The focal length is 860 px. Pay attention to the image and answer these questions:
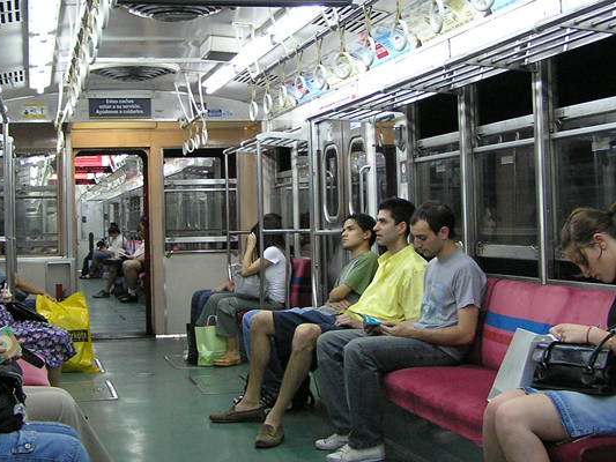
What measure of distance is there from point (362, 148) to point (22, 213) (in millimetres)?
4443

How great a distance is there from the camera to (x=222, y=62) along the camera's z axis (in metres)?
7.95

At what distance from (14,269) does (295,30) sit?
3245mm

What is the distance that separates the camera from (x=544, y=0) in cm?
423

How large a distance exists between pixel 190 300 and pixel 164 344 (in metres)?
0.74

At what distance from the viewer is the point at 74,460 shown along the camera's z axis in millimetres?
2675

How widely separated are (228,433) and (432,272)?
1.58 meters

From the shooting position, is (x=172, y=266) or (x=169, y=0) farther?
(x=172, y=266)

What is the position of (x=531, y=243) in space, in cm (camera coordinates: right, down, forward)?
(117, 6, 461)

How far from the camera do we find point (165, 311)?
9.35 metres

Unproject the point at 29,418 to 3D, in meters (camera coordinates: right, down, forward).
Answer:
(-1.12, 0.75, 3.42)

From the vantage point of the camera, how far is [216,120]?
9.43 metres

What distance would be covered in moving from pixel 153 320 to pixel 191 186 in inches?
60.6

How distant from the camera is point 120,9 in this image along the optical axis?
5.90 meters

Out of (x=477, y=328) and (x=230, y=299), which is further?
(x=230, y=299)

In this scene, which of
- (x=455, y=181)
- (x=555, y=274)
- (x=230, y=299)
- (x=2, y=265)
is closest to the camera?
(x=555, y=274)

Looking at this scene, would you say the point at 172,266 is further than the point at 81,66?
Yes

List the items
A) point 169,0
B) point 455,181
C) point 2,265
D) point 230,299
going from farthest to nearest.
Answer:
1. point 2,265
2. point 230,299
3. point 455,181
4. point 169,0

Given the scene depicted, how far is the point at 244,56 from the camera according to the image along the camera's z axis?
7011mm

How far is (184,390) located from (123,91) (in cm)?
411

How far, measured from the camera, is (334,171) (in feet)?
22.5

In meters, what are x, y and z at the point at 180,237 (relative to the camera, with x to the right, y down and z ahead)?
(-1.39, 0.07, 9.39)

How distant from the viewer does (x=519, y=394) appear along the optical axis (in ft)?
10.5
